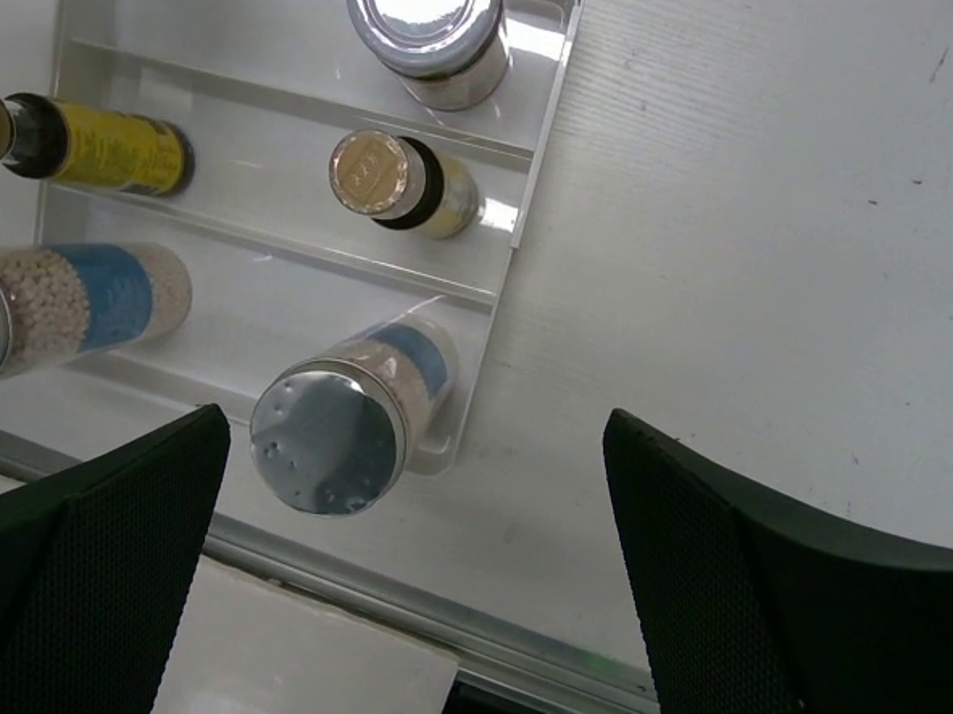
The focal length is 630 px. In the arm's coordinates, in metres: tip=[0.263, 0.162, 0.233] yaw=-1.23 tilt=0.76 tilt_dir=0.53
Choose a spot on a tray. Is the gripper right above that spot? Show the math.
Tray: pixel (237, 49)
Spot straight below the gripper: (495, 328)
Offset right in the picture ≈ -0.149 m
Offset up in the picture ≈ 0.156 m
Picture right, in the arm's axes = (cos(yaw), sin(yaw)) = (cos(-1.23), sin(-1.23)) = (0.334, -0.942)
Picture up, in the arm's axes = (-sin(yaw), cos(yaw)) = (0.942, 0.334)
Move = offset right * picture right + offset up * picture up = -0.149 * (0.334, -0.942) + 0.156 * (0.942, 0.334) = (0.097, 0.192) m
Goal = tip + move = (0.263, 0.162) + (0.097, 0.192) = (0.360, 0.354) m
Length of the move = sqrt(0.097^2 + 0.192^2) = 0.215 m
Lined up (within 0.02 m)? 0.215 >= 0.02, so no
